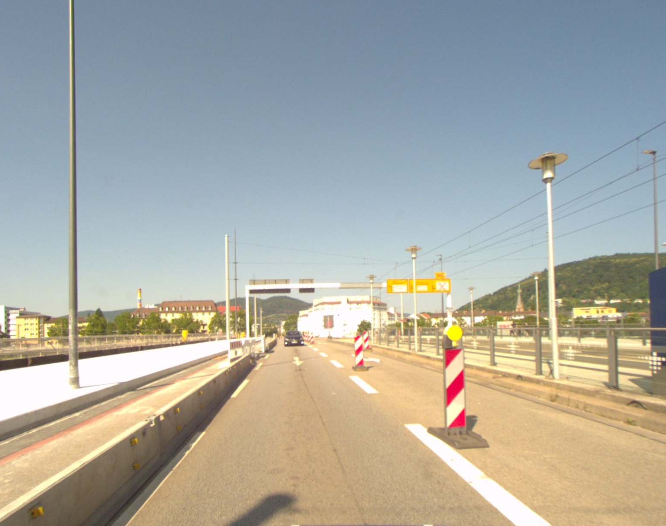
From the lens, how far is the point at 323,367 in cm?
1508

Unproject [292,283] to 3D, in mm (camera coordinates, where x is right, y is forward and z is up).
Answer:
(-5990, 53999, -2836)

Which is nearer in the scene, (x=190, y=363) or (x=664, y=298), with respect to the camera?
(x=664, y=298)

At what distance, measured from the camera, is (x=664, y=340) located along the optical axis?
5.90 meters

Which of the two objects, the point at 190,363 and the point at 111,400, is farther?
the point at 190,363

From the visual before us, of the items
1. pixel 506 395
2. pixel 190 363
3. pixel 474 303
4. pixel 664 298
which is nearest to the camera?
pixel 664 298

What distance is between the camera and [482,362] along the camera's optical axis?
1305 centimetres

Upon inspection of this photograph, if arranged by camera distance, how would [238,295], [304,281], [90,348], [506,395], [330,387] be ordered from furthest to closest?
[304,281] > [238,295] > [90,348] > [330,387] > [506,395]

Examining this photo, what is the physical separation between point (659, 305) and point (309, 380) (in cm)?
818

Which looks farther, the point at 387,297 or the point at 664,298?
the point at 387,297

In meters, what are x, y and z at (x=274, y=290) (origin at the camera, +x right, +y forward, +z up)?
(-8.64, 55.16, -3.82)

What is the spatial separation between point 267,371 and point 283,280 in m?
41.7

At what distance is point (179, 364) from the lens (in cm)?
1605

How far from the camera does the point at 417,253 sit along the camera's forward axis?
17.7m

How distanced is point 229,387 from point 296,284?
4539 centimetres

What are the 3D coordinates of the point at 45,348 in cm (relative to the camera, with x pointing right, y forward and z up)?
(-1234, 1527, -351)

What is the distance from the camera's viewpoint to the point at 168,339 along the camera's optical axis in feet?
105

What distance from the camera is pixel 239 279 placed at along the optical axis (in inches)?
1327

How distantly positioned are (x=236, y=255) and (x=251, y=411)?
114 feet

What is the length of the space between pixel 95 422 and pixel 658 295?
9750 mm

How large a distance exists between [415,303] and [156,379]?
1074cm

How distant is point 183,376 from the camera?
14097 millimetres

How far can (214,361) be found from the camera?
2006cm
